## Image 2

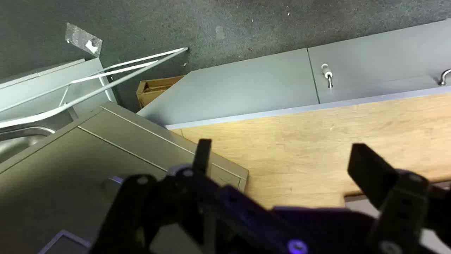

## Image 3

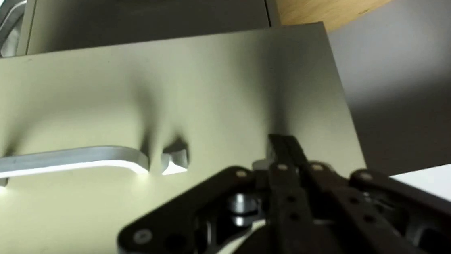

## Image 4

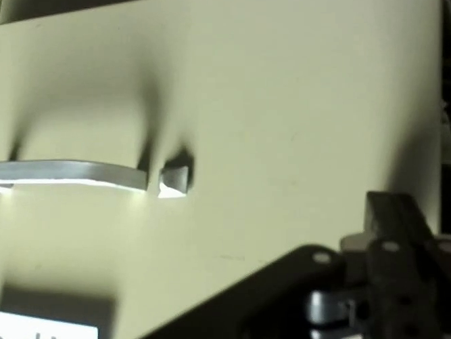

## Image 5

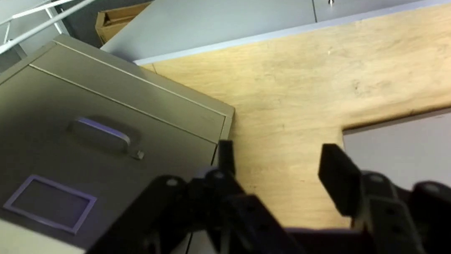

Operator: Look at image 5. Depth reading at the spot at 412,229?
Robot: 0.089 metres
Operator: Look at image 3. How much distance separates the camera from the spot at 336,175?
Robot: 0.125 metres
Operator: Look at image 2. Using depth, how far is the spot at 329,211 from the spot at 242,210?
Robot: 0.034 metres
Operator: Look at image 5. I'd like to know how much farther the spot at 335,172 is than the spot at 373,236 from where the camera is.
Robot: 0.060 metres
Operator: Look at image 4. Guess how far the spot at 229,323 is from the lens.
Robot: 0.096 metres
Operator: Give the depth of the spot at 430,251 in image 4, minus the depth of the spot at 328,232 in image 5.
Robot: 0.027 metres
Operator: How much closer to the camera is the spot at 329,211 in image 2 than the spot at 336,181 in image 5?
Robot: 0.051 metres
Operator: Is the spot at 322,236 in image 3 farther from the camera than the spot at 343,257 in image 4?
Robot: nope
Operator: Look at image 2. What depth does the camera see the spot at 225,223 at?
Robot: 0.086 metres
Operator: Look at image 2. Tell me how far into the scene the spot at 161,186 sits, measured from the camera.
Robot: 0.115 metres
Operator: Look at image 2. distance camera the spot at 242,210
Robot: 0.085 metres
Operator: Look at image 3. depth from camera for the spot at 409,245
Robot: 0.075 metres
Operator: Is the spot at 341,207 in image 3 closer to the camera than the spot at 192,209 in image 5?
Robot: yep
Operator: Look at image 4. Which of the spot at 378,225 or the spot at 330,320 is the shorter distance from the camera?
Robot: the spot at 330,320
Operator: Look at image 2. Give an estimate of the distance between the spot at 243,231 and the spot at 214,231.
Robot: 0.024 metres
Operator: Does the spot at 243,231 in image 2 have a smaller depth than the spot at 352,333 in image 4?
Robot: yep
